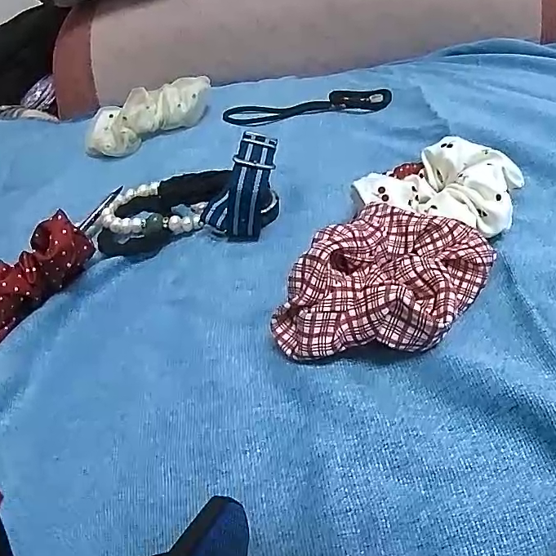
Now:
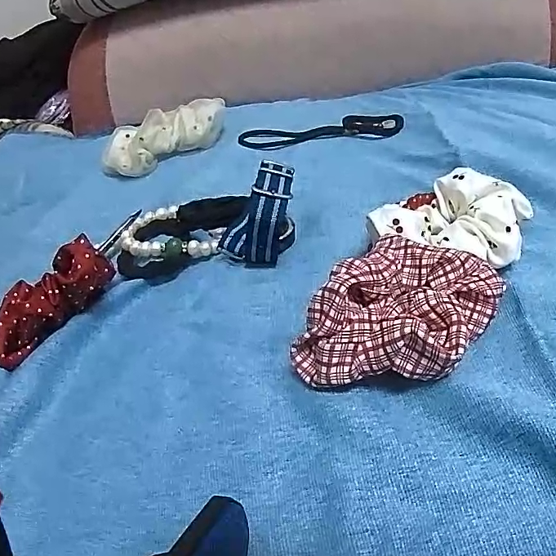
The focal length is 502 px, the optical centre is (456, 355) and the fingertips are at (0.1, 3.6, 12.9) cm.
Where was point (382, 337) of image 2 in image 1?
[365, 305]
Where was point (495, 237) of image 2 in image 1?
[485, 206]
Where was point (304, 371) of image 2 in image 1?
[284, 344]
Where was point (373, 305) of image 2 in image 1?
[356, 273]
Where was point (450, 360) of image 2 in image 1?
[438, 329]
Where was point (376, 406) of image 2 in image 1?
[360, 378]
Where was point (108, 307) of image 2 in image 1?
[87, 285]
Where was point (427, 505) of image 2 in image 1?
[414, 483]
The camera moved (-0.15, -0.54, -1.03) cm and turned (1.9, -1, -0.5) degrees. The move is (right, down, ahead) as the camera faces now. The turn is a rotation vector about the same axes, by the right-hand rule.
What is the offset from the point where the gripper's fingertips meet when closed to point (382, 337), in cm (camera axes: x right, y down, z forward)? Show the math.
In image 1: (365, 305)
Lens distortion: small
Without the rotation = (365, 305) rotated by (-1.9, 1, 0.5) degrees = (375, 321)
Disparity in y = 321 - 337 = -16 px
Pixels from centre = 321 - 355 = -34 px
Depth = (focal length · move down - pixels from centre · move ahead) / disparity = (502 · (-0.54) - (-34) · (-1.03)) / (-16) = (-271.08 - 35.02) / (-16) = -306.1 / (-16) = 19.1 cm
Right of the camera = (x - centre x) · depth / focal length = (382 - 456) · 19.1 / 502 = -2.8 cm
Down from the camera = (y - centre y) · depth / focal length = (337 - 355) · 19.1 / 502 = -0.7 cm
From the fingertips = (right, down, depth) - fingertips = (-2.8, -0.7, 19.1) - (0.1, 3.6, 12.9) = (-2.9, -4.3, 6.2) cm
Between the fingers? no
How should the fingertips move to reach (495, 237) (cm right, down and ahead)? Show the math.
In image 1: (485, 206)
Lens distortion: too large to triangulate
Depth ≈ 26.2 cm
Right of the camera = (x - centre x) · depth / focal length = (495 - 456) · 26.2 / 502 = 2.0 cm
Down from the camera = (y - centre y) · depth / focal length = (237 - 355) · 26.2 / 502 = -6.2 cm
From the fingertips = (right, down, depth) - fingertips = (2.0, -6.2, 26.2) - (0.1, 3.6, 12.9) = (1.9, -9.8, 13.3) cm
Between the fingers? no
